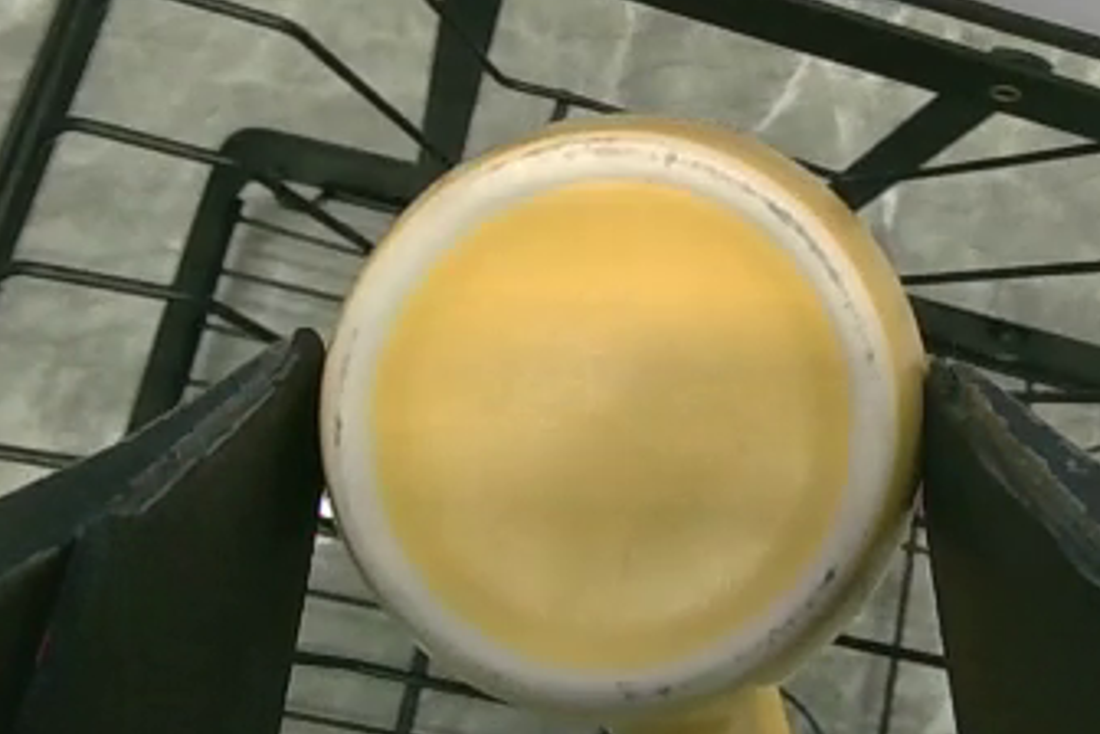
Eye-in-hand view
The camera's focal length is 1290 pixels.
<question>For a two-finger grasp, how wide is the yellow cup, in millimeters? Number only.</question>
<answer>58</answer>
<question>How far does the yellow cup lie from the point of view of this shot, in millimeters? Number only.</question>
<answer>127</answer>
